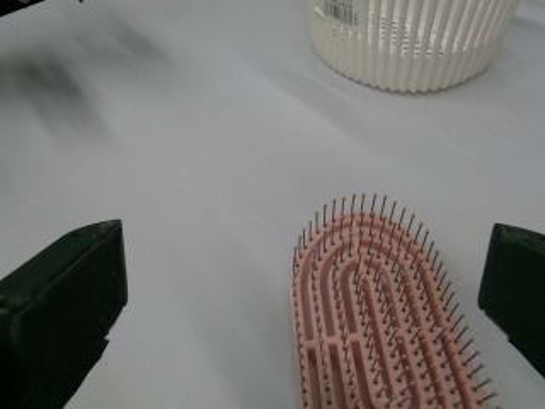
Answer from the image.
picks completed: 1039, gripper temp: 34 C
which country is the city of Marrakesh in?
Morocco
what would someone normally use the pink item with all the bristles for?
brushing or detangling hair
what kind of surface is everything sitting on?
It's a plain, smooth, light grey or white surface.
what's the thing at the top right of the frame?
a cream ribbed plastic basket
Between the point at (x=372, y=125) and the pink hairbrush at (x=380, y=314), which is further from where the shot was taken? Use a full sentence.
Comparing the pink hairbrush at (x=380, y=314) with the point at (x=372, y=125), the object at greater depth is the point at (x=372, y=125).
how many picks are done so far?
1039 picks have been completed.
